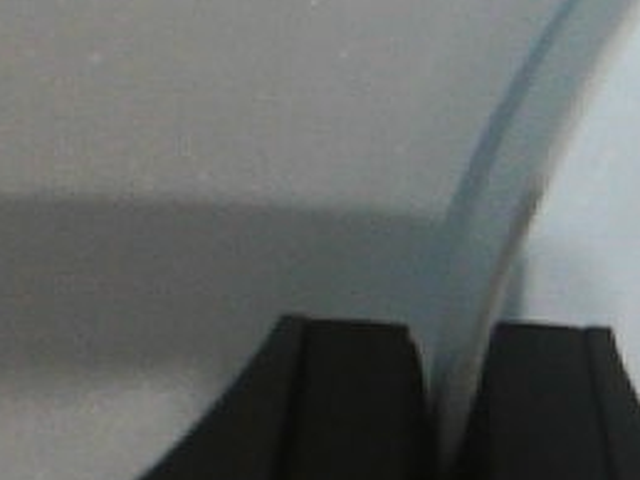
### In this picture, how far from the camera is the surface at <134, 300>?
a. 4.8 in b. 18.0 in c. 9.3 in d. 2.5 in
a

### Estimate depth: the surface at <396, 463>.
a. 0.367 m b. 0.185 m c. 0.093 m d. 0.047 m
c

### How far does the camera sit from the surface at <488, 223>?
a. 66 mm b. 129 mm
b

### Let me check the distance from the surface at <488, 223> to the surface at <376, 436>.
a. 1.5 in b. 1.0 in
a

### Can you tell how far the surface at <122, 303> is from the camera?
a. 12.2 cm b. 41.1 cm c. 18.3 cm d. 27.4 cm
a

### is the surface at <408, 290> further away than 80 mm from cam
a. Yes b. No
a

